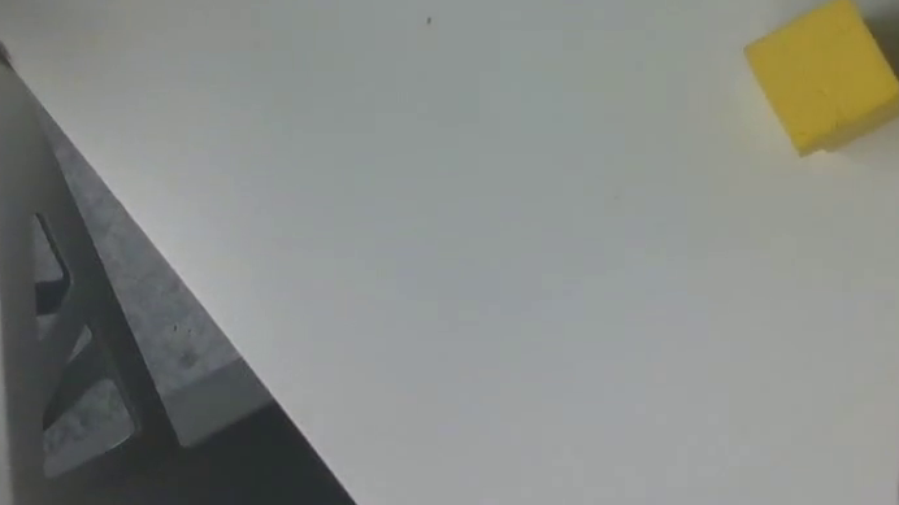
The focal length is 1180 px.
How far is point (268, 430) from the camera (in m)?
0.622
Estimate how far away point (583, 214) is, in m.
0.402
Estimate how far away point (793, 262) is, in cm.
37.8
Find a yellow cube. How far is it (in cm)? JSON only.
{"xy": [820, 66], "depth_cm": 35.0}
